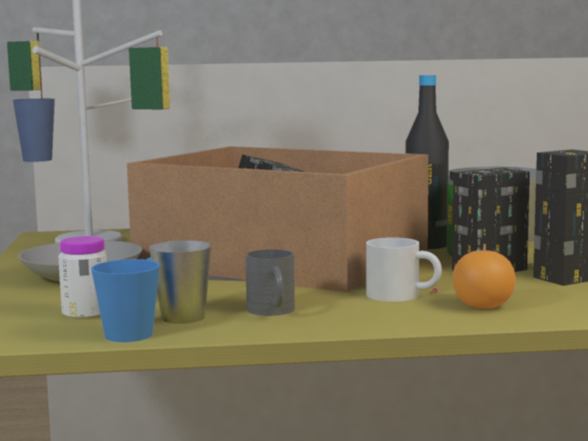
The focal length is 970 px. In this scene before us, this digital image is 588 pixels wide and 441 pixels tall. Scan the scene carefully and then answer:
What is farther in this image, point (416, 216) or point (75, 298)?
point (416, 216)

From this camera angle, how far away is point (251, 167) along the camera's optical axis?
1658 millimetres

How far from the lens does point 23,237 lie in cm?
187.0

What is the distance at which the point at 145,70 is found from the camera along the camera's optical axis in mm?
1662

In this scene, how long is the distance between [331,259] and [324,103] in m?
0.85

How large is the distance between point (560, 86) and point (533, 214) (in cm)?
61.4

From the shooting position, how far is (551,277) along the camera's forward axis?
1.44 metres

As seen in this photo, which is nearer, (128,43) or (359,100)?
(128,43)

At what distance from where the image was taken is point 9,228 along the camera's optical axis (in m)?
3.89

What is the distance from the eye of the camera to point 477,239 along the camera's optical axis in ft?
4.81

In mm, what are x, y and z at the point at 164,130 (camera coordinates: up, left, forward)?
(202, 290, 2167)

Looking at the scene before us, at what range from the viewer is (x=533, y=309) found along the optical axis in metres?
1.29

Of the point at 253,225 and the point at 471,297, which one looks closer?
the point at 471,297

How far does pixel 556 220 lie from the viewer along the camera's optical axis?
1.42 metres

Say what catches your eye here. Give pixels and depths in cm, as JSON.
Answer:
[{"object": "mug", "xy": [397, 269], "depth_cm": 134.1}]

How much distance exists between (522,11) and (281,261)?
3.29 m

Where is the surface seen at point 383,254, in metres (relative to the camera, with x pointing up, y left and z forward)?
(-0.047, -0.124, 1.341)

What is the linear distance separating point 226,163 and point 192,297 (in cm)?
58.4
